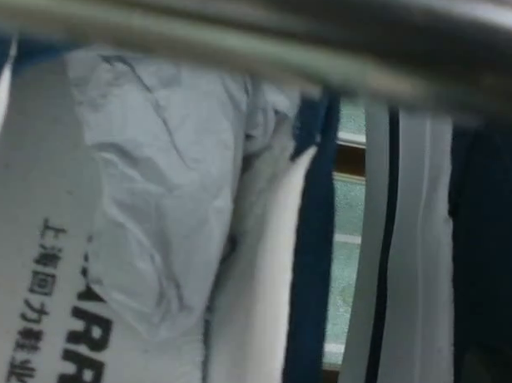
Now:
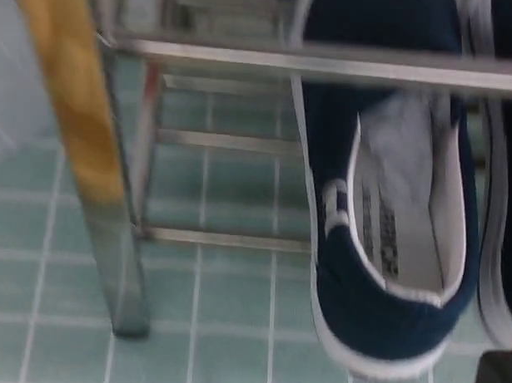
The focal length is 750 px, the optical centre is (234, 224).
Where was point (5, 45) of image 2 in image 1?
out of view
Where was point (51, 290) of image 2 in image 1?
out of view
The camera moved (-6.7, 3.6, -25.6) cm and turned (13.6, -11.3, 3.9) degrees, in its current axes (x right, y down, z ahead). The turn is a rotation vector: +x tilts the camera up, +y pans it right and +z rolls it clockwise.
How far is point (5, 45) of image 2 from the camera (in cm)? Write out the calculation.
In image 1: out of view, so can't triangulate
Depth ≈ 57.2 cm
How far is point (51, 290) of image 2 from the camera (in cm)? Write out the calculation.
In image 1: out of view, so can't triangulate
Depth ≈ 47.8 cm
